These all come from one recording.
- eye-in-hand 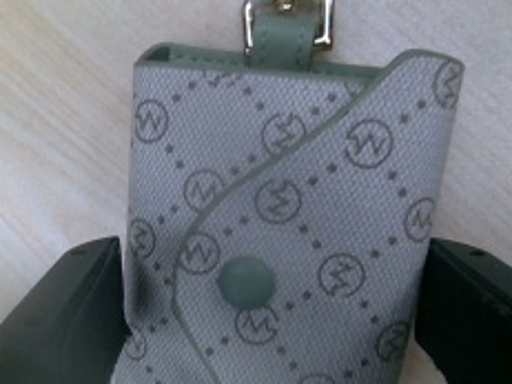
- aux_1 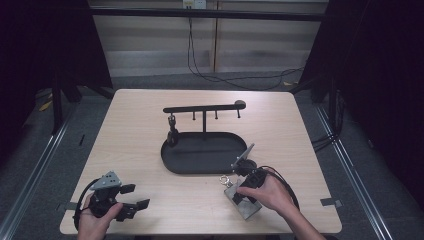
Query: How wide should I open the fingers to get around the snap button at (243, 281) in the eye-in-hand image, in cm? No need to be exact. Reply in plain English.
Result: 1 centimetre or so.
